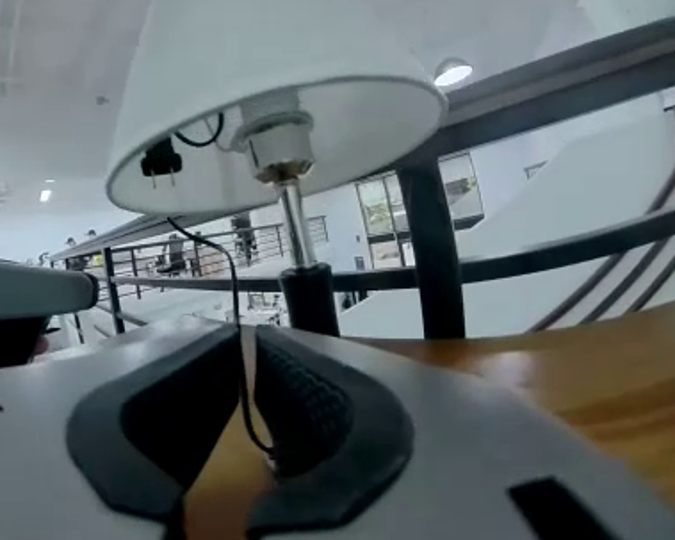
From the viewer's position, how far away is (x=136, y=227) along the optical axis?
74.8 centimetres

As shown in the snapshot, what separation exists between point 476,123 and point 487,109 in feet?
0.07

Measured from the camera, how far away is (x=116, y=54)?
74.91 inches

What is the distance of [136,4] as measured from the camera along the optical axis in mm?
1396

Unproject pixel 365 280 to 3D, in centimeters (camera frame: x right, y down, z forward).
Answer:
(4.6, 1.8, 45.8)

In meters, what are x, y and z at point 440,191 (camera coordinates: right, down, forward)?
(0.141, -0.098, 0.358)

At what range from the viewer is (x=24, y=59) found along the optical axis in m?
1.08

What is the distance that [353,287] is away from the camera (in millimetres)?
470

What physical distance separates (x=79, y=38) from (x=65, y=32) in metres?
0.20

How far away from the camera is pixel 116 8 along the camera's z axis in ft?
4.28

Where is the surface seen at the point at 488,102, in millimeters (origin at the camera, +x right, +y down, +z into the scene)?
(201, -190, 291)

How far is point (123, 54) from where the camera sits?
1.96m

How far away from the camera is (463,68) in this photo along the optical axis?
2.76 meters

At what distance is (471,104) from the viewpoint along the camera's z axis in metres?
0.30

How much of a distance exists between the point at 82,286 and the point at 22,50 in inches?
163.78
